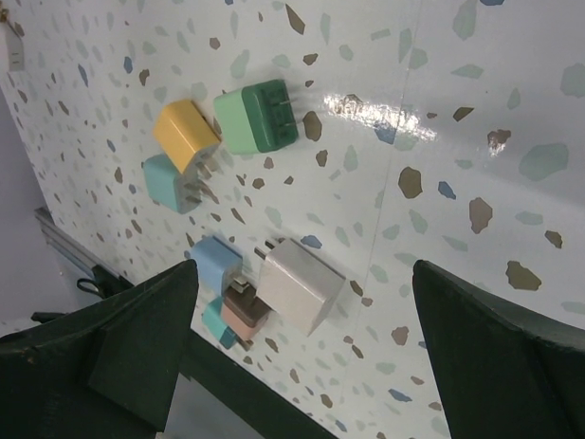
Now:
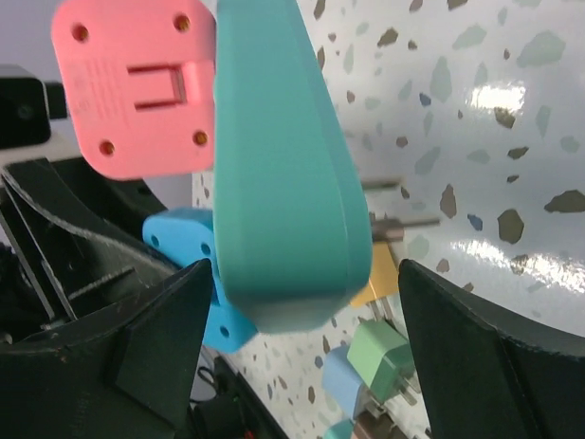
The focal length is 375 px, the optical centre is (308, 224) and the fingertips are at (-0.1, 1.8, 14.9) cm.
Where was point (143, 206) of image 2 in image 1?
out of view
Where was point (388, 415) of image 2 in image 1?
[250, 287]
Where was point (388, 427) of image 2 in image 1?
[251, 297]
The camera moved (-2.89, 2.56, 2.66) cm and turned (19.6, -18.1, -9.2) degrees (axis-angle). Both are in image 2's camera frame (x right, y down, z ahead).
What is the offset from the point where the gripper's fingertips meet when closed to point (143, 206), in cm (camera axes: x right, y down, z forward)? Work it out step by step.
Match in image 1: out of view, so can't triangulate
Estimated depth ≈ 20.9 cm
Right of the camera = (x − centre x) × depth / focal length = (143 − 308) × 20.9 / 375 = -9.2 cm
Down from the camera = (y − centre y) × depth / focal length = (206 − 224) × 20.9 / 375 = -1.0 cm
From the fingertips = (right, down, depth) − fingertips = (-9.2, -1.0, 20.9) − (-0.1, 1.8, 14.9) = (-9.1, -2.8, 6.0) cm
Between the fingers? no
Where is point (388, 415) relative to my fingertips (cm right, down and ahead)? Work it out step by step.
Match in image 1: (250, 287)
Lens distortion: small
With the camera's turn undone = (250, 287) rotated by (-19.6, 18.1, 9.2) degrees = (348, 431)
Shift in x = 348 − 388 = -40 px
Pixels from centre = 348 − 308 = 40 px
Depth = (focal length × move right − pixels from centre × move ahead) / shift = (375 × (-2.89) − 40 × 2.66) / (-40) = (-1083.75 − 106.4) / (-40) = -1190.15 / (-40) = 29.8 cm
Right of the camera ≈ 6.4 cm
Down from the camera ≈ 15.4 cm
From the fingertips = (right, down, depth) − fingertips = (6.4, 15.4, 29.8) − (-0.1, 1.8, 14.9) = (6.5, 13.6, 14.9) cm
Between the fingers? no
